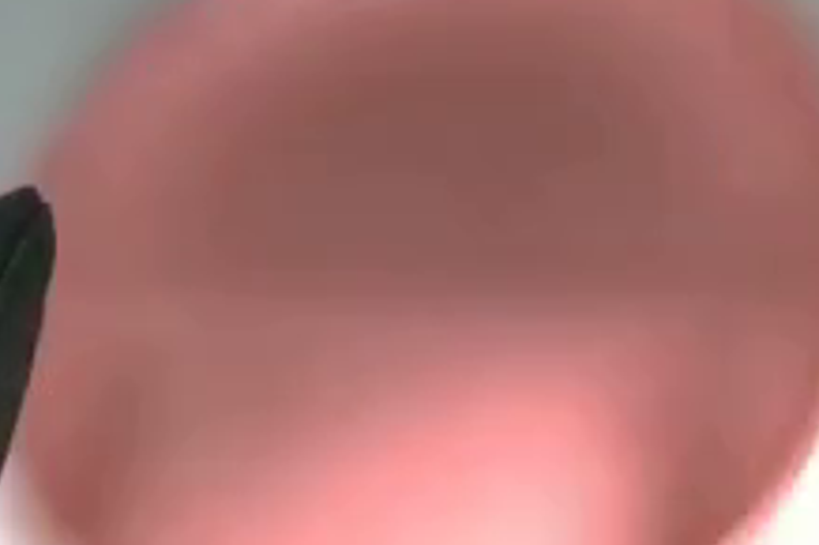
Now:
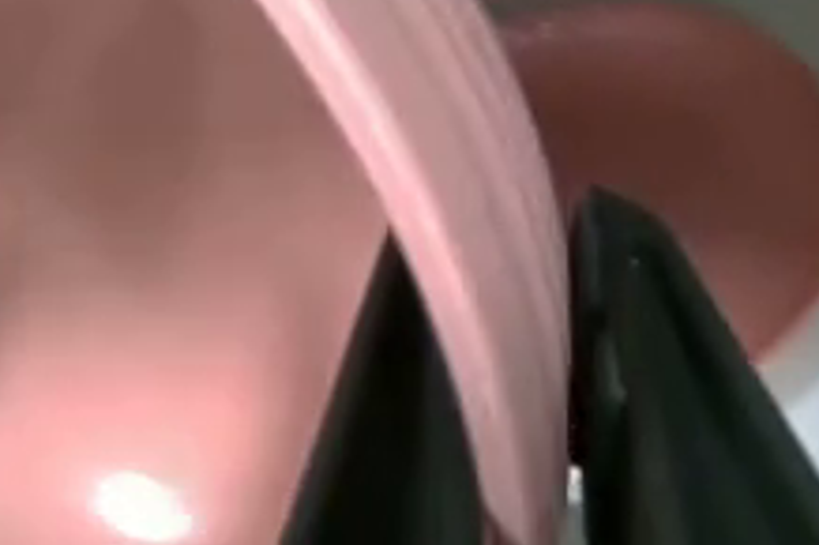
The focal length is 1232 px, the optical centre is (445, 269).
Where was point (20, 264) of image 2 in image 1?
out of view
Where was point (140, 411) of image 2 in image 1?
out of view
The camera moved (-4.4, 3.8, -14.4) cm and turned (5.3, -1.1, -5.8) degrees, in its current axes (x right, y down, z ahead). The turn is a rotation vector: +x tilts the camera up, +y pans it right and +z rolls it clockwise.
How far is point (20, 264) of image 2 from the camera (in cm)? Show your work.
In image 1: out of view, so can't triangulate
Depth by eye ≈ 16.9 cm
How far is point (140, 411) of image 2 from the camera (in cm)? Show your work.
In image 1: out of view, so can't triangulate
Depth by eye ≈ 16.5 cm
